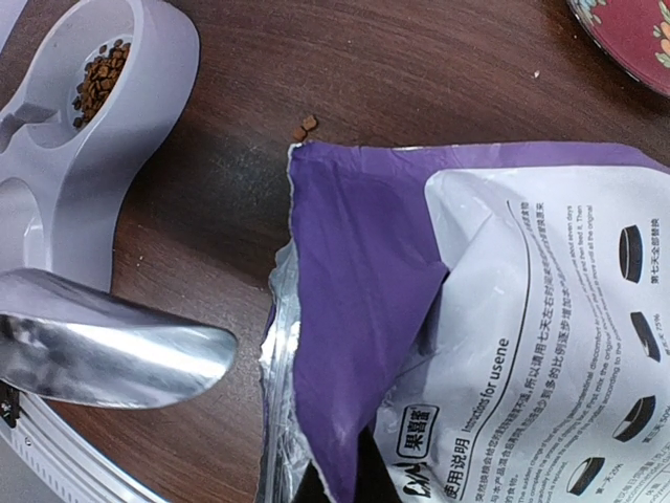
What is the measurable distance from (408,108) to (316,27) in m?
0.086

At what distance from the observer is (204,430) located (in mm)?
220

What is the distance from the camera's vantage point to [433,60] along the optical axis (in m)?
0.196

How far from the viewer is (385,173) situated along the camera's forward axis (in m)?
0.119

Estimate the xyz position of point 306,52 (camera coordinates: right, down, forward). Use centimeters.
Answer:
(-2.2, -12.8, 20.7)

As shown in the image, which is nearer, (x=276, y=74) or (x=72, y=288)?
(x=72, y=288)

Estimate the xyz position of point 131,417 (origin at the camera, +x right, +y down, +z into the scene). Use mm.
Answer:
(-168, 135, 229)

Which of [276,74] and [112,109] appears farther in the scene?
[276,74]

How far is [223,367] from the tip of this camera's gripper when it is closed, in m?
0.051

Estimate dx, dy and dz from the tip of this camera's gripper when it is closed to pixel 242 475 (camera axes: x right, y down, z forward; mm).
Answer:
(-73, 110, 124)

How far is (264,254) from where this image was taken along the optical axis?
0.212 meters

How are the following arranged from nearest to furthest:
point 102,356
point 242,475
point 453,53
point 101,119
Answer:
point 102,356 < point 101,119 < point 453,53 < point 242,475

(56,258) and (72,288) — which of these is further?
(56,258)

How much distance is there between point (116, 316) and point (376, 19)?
0.224 meters

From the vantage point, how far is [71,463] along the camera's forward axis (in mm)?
242

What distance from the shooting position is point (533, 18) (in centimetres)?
18.6

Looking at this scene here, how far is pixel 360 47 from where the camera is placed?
20.2 centimetres

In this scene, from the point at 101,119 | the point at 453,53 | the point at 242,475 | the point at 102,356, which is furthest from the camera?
the point at 242,475

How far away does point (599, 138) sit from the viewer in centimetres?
18.2

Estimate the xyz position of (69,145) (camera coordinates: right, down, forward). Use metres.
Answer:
(-0.174, -0.067, 0.176)

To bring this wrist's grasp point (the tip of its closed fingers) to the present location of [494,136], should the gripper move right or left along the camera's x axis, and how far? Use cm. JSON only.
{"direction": "right", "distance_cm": 9.1}

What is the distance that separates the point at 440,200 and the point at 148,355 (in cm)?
11.0

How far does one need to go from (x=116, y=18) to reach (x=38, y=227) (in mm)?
191

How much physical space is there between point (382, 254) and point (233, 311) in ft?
0.488

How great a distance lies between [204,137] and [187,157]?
1.8 centimetres

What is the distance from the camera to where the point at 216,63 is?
8.50 inches

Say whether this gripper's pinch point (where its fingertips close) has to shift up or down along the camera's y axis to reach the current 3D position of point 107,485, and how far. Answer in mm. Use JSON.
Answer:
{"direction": "down", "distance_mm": 172}
